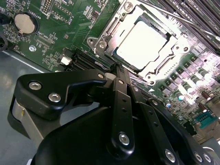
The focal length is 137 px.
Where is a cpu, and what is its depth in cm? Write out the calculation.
Location: (144, 46)
Endpoints: (129, 63), (154, 30)
Size in the image = sqrt((154 - 129)^2 + (63 - 30)^2) = 41 px
Real size: about 4.4 cm
Distance = focal length * real size / size in the image = 137 * 4.4 / 41 = 14.7 cm
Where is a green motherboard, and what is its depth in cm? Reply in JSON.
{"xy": [62, 31], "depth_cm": 15.0}
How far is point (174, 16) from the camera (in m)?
0.139
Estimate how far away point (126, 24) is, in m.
0.139
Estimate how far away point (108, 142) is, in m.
0.065
